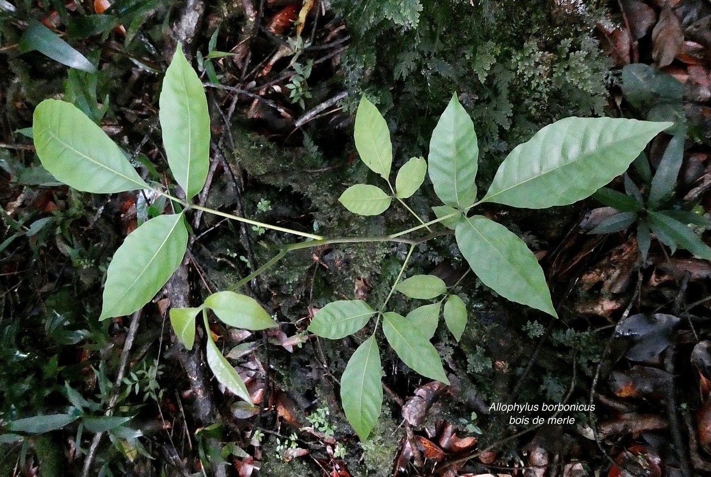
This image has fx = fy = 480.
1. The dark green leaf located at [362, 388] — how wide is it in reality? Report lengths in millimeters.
The dark green leaf located at [362, 388]: about 23 mm.
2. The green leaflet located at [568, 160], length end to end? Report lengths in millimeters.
Roughly 91 mm at its longest.
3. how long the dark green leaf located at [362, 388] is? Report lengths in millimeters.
Roughly 56 mm at its longest.
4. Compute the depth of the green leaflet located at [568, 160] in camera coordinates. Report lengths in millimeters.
It's roughly 218 mm from the lens.
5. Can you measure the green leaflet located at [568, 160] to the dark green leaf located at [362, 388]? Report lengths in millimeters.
Roughly 160 mm.
